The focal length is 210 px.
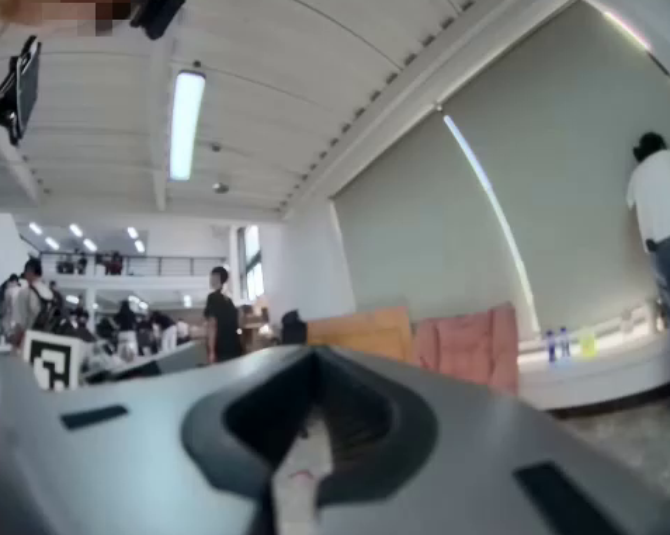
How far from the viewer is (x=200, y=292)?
3821 millimetres

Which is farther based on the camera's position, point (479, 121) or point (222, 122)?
point (222, 122)

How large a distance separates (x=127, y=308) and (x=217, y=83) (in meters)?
5.07

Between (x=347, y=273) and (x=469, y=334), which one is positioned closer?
(x=469, y=334)

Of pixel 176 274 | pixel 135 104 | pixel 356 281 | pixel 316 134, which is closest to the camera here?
pixel 135 104

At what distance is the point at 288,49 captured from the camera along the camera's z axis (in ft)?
3.48

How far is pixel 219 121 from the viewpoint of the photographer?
151.5 cm

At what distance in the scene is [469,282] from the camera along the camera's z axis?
1508 mm

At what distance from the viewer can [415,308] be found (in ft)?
6.20

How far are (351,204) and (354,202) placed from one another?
0.185ft

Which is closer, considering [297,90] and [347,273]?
[297,90]

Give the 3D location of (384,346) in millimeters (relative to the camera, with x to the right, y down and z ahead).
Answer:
(442, 704, 1851)

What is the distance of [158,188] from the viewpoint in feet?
6.16

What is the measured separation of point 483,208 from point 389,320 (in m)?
1.17

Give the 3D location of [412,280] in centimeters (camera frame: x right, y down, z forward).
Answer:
(70.6, 12.2, 190.4)

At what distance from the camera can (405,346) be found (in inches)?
66.49

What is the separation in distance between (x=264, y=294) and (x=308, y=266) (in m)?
1.33

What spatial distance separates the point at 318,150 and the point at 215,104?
1259 mm

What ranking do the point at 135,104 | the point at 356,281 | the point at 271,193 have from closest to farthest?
the point at 135,104 → the point at 356,281 → the point at 271,193

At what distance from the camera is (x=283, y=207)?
3.28 metres

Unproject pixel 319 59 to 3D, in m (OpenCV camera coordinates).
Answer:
(-0.082, -1.619, 1.197)

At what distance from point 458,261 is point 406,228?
56.6cm

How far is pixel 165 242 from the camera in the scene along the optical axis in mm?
3502
